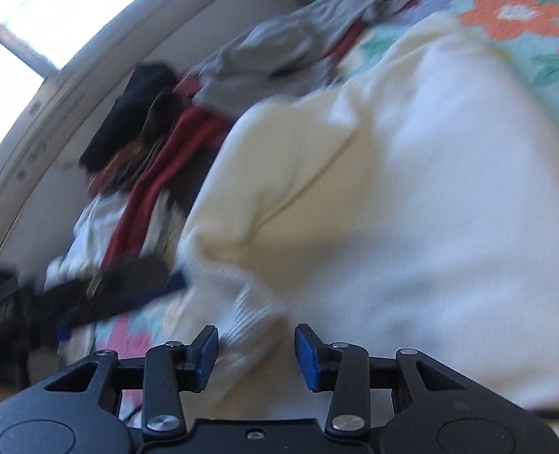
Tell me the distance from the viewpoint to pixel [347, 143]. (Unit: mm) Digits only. 203
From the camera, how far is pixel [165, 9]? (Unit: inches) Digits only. 31.6
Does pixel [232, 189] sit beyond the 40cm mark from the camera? no
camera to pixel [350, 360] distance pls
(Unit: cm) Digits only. 8.4
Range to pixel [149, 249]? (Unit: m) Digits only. 0.335
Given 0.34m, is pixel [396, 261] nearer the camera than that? yes
